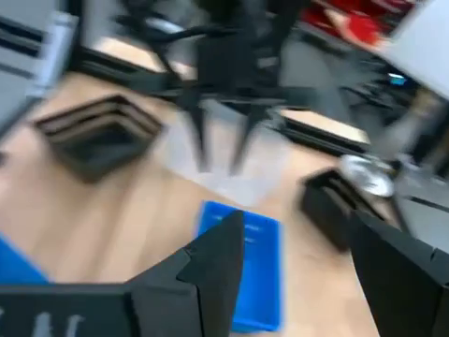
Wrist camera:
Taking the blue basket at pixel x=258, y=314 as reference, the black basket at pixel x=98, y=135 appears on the left side in the photo.
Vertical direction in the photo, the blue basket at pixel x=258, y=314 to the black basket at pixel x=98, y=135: up.
